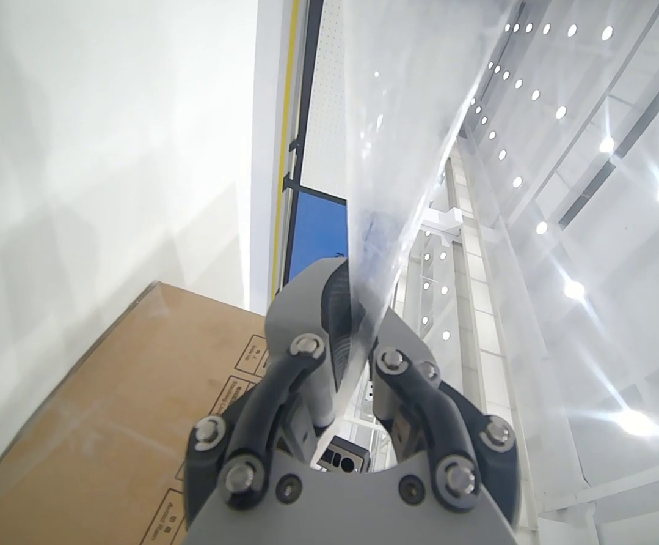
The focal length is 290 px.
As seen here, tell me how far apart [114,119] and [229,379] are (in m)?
0.185

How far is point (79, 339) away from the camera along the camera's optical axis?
20.6 centimetres

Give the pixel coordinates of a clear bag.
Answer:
[418, 112]

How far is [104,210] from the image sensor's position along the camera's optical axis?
0.198 m

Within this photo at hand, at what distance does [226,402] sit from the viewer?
0.205 m

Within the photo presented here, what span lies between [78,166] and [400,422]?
0.705ft

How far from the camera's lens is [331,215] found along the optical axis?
2632 millimetres

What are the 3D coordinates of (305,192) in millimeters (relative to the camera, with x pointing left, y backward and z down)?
(200, -2554, -684)

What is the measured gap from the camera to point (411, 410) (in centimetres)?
7.4

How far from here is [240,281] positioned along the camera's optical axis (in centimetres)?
47.2

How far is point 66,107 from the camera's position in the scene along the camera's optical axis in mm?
155

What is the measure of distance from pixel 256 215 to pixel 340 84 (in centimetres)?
105.7

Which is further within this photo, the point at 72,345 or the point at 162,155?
the point at 162,155

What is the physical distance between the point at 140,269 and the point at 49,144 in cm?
11.4

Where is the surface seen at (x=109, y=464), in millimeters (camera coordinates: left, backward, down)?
(130, -169, 113)

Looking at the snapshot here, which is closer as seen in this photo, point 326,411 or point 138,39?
point 326,411

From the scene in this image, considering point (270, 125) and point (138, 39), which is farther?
point (270, 125)

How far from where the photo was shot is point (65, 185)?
0.168 m
